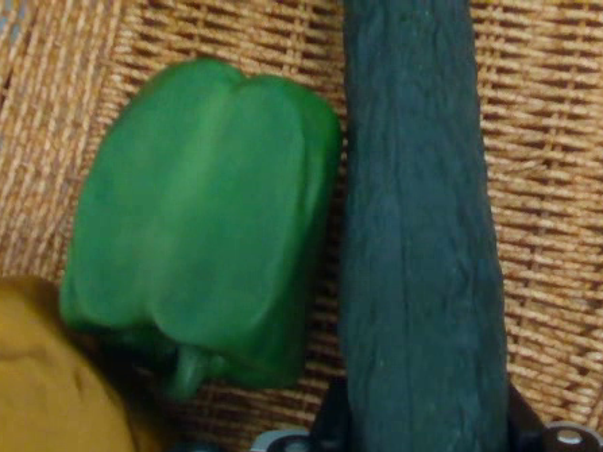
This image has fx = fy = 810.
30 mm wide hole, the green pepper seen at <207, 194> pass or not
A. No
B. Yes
A. No
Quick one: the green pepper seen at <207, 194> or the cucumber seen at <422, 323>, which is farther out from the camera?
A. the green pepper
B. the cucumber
A. the green pepper
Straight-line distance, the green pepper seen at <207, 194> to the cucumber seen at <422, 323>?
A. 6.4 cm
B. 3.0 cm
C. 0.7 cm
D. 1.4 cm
A. 6.4 cm
